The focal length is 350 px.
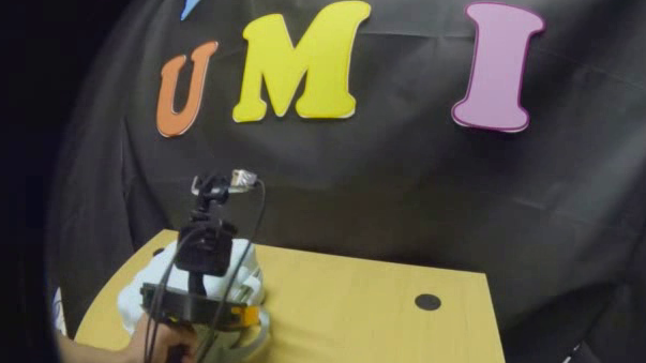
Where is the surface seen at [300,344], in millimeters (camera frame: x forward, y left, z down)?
(508, 56, 295)

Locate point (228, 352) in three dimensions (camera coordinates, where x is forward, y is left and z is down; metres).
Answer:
(0.455, 0.172, 0.276)

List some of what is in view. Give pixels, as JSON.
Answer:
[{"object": "suitcase", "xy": [241, 296]}]

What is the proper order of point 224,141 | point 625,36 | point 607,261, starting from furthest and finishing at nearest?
1. point 224,141
2. point 607,261
3. point 625,36

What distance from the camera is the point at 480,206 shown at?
0.656 meters

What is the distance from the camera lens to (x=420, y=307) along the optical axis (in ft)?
1.909

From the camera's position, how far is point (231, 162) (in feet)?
2.961

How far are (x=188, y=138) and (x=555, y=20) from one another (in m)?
1.004

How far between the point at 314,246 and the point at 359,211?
17.0 cm

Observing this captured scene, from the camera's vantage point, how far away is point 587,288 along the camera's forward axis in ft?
1.963

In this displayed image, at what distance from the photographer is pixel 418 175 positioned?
2.255 feet

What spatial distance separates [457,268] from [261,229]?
51.9cm

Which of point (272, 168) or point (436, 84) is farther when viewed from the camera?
point (272, 168)

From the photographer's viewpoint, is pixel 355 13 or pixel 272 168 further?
pixel 272 168

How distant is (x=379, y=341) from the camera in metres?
0.498

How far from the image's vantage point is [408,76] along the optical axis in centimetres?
65.2

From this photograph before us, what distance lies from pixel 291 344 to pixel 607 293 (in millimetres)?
779

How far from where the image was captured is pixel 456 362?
42.0cm
